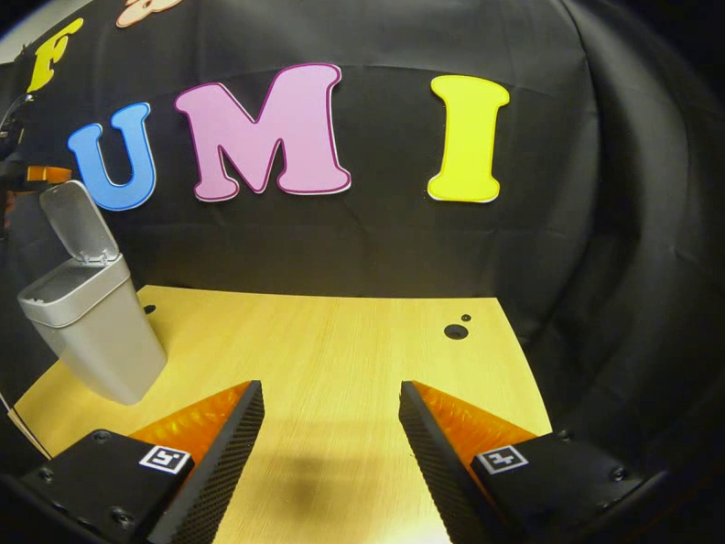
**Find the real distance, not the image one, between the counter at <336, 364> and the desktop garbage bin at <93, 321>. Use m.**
0.457

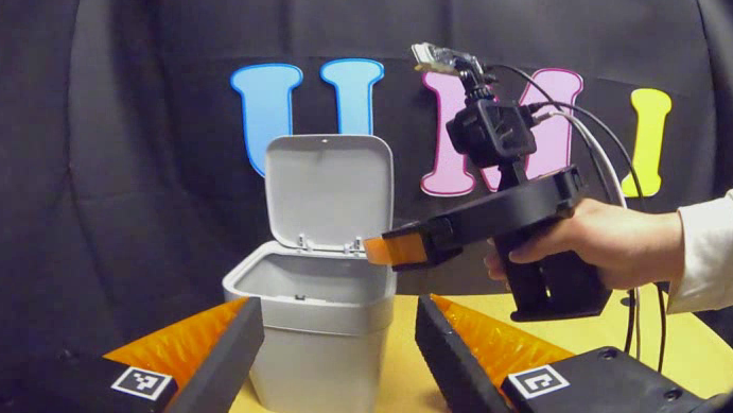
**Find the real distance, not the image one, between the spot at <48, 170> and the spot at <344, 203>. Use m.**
0.734

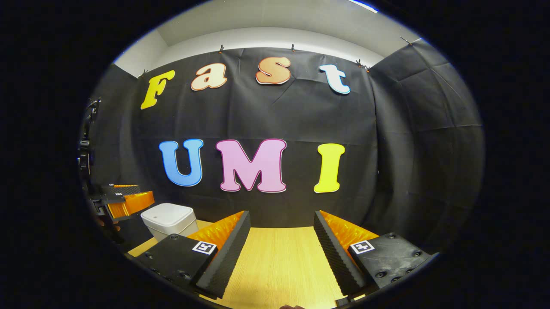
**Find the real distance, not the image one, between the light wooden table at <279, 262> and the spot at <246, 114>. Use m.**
0.804

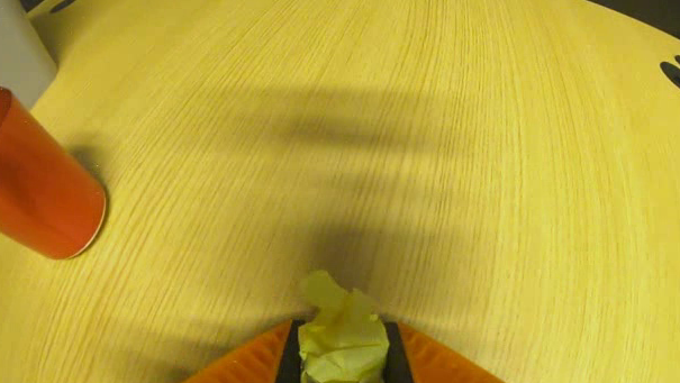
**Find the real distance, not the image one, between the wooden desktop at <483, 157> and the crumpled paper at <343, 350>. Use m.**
0.139

